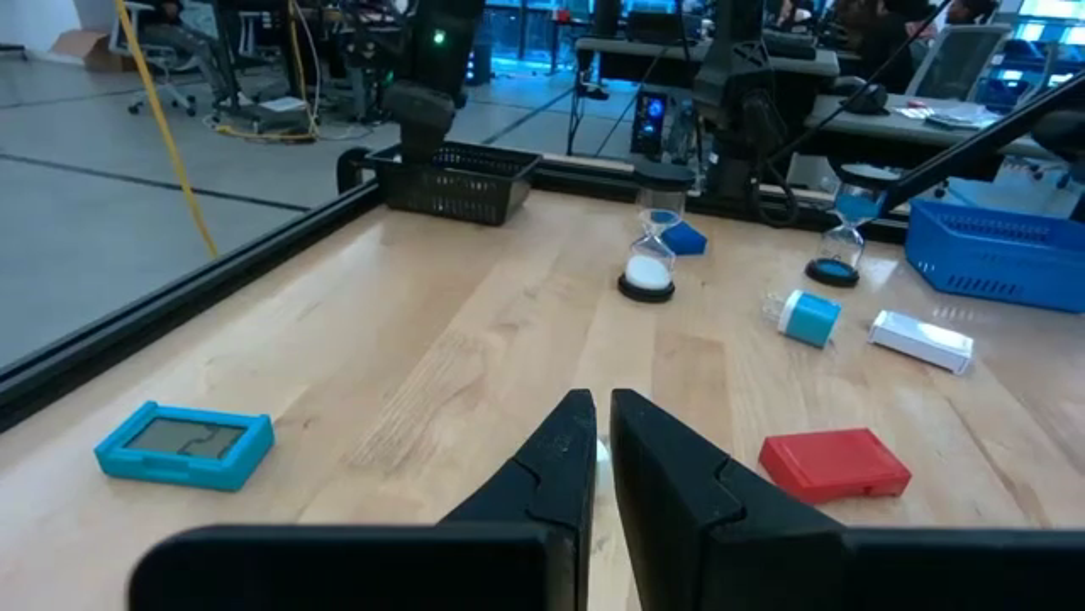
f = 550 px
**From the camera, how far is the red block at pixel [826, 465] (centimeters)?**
26.4 centimeters, roughly.

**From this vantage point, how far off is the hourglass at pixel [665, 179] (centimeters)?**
Somewhere near 40.2 centimeters.

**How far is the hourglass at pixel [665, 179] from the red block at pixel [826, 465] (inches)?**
It comes to 8.9 inches.

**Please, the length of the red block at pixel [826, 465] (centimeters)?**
About 6.5 centimeters, I think.

